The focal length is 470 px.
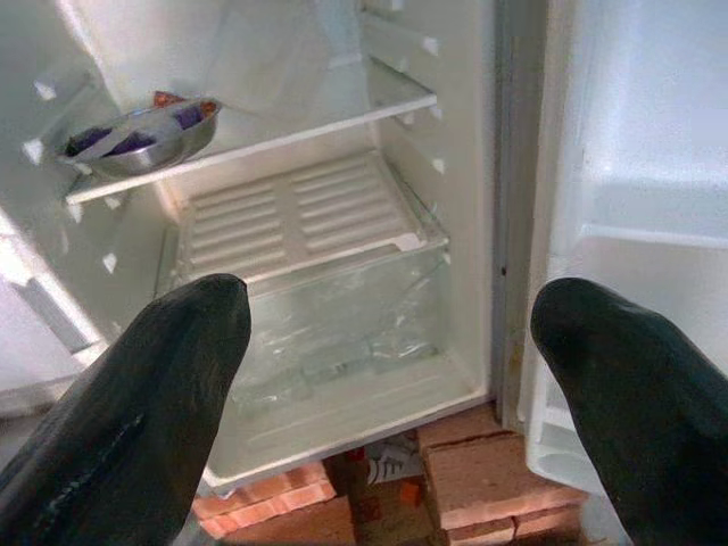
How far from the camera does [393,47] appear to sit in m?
0.538

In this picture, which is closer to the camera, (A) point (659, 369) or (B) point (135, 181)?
(A) point (659, 369)

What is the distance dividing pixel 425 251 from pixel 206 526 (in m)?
0.537

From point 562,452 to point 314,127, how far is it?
0.420 m

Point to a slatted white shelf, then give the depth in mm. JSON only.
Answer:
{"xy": [297, 213], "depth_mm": 615}

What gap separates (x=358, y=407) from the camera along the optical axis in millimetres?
667

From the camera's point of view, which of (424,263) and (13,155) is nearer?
(13,155)

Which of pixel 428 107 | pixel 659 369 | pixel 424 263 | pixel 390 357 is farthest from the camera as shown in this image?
pixel 390 357

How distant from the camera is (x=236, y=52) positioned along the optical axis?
1.964 ft

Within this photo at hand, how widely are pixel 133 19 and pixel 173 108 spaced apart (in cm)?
20.6

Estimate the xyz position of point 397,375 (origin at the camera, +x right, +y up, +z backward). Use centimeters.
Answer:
(4.6, -15.5, -69.6)

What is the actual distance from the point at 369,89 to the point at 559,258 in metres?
0.451

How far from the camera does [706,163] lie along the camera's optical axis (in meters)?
0.307

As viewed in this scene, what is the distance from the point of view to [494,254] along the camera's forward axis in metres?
0.468

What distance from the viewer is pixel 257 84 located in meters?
0.633

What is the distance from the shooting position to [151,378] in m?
0.062

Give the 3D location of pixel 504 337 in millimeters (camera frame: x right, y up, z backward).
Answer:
(155, -72, -520)

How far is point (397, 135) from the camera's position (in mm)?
629

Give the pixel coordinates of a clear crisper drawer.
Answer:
(341, 330)
